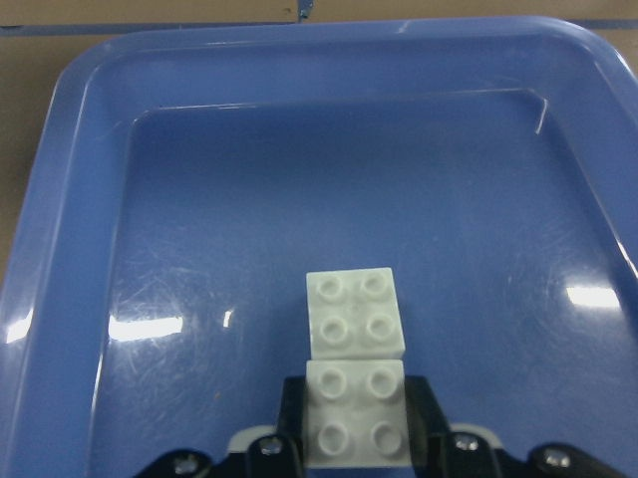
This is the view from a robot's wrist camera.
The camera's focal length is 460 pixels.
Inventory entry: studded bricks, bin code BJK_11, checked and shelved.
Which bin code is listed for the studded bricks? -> The bin code listed is BJK_11.
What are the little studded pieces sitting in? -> They are in a shallow tray with a smooth, shiny surface.
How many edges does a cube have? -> A cube has twelve edges.
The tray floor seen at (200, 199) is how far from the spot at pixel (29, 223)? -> 68 millimeters
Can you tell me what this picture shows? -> It shows two pale studded toy bricks in a shiny blue tray, with the dark jaws of a gripper on either side of the nearer one.
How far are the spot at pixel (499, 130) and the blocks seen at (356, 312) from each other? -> 136 millimeters
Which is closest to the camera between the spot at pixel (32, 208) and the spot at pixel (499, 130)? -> The spot at pixel (32, 208)
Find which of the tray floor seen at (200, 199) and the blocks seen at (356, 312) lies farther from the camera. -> The tray floor
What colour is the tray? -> The tray is blue.
